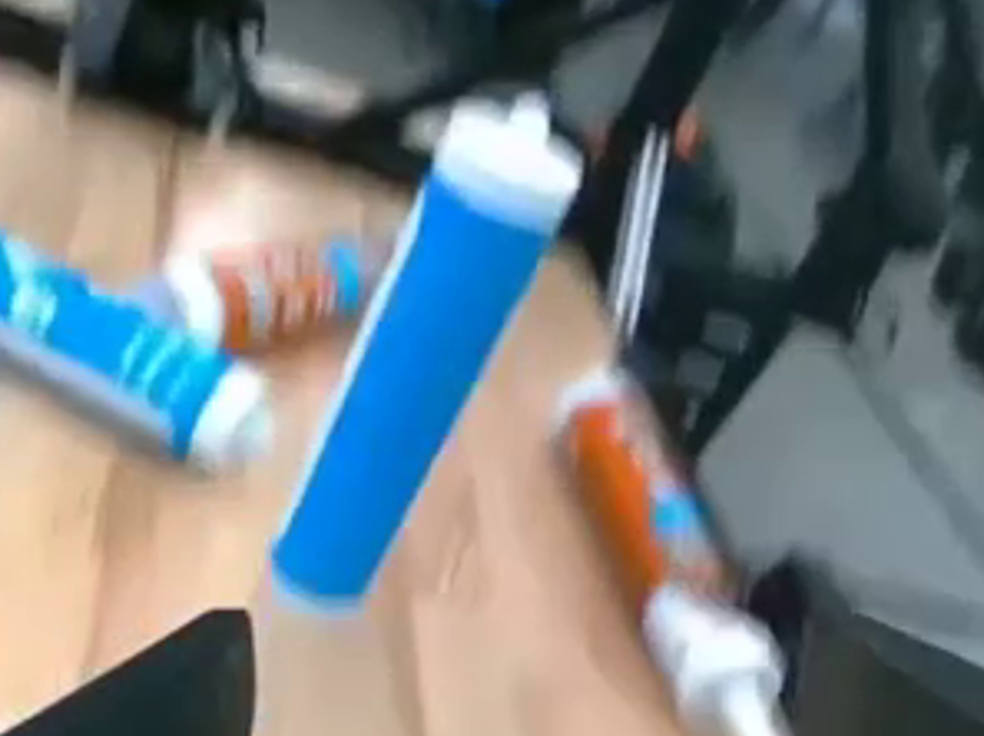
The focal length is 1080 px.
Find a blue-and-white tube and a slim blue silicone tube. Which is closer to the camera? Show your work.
Blue-and-white tube: pixel (74, 333), depth ≈ 48.5 cm
Slim blue silicone tube: pixel (501, 184), depth ≈ 34.0 cm
Depths: 34.0 < 48.5
Answer: slim blue silicone tube
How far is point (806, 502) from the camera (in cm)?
245.4
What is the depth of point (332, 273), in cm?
61.0
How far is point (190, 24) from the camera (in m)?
0.750
